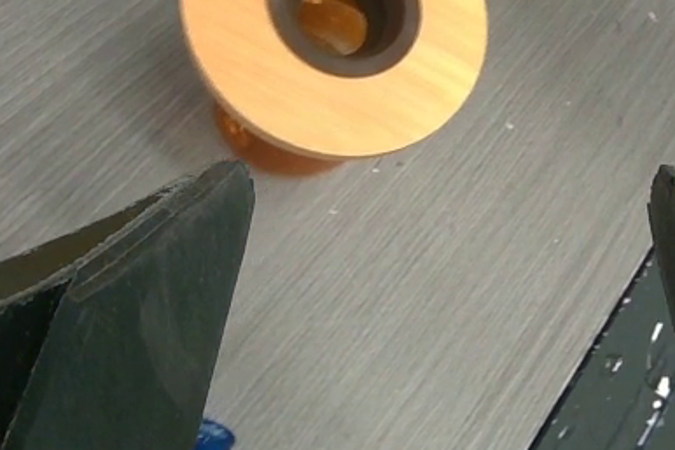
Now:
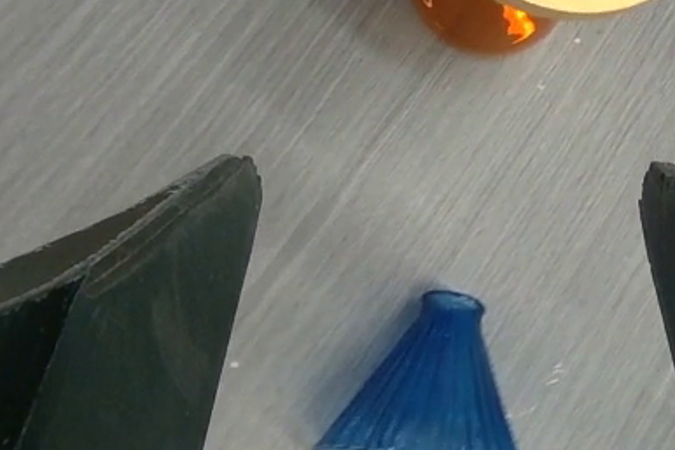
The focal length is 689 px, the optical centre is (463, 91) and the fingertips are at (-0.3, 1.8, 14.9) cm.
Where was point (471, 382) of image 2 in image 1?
out of view
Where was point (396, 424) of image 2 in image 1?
out of view
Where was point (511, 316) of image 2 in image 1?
[267, 447]
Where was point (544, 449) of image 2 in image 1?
out of view
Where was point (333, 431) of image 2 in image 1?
out of view
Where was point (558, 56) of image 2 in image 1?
[354, 184]
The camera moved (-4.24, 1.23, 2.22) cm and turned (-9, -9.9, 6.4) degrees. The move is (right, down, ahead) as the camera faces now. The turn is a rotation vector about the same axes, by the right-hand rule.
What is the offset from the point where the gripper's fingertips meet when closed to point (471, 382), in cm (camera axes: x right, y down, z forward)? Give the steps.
In image 1: out of view, so can't triangulate
Depth by eye ≈ 29.3 cm
Right of the camera = (x − centre x) × depth ÷ focal length = (471 − 463) × 29.3 ÷ 689 = 0.3 cm
Down from the camera = (y − centre y) × depth ÷ focal length = (382 − 91) × 29.3 ÷ 689 = 12.4 cm
From the fingertips = (right, down, depth) − fingertips = (0.3, 12.4, 29.3) − (-0.3, 1.8, 14.9) = (0.6, 10.6, 14.4) cm
Between the fingers? no
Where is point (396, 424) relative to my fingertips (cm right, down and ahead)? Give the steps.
In image 1: out of view, so can't triangulate
Depth by eye ≈ 27.0 cm
Right of the camera ≈ -2.7 cm
Down from the camera ≈ 13.2 cm
From the fingertips = (right, down, depth) − fingertips = (-2.7, 13.2, 27.0) − (-0.3, 1.8, 14.9) = (-2.4, 11.4, 12.1) cm
Between the fingers? no
